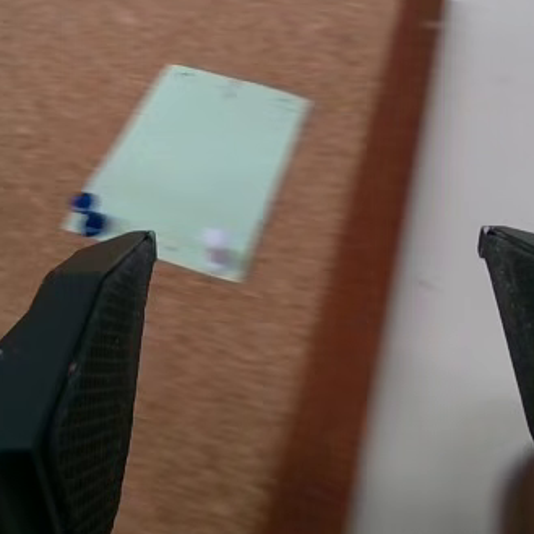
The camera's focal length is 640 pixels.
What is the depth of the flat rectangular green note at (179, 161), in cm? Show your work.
Physical size ≈ 5.1 cm
Opposite edges: (119, 140), (273, 195)
Apparent size = √((273 - 119)² + (195 - 140)²) = 164 px
Distance = focal length × physical size / apparent size = 640 × 5.1 / 164 = 19.9 cm
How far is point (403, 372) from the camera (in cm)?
16.3
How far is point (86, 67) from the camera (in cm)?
21.6
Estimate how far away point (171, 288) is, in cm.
16.4
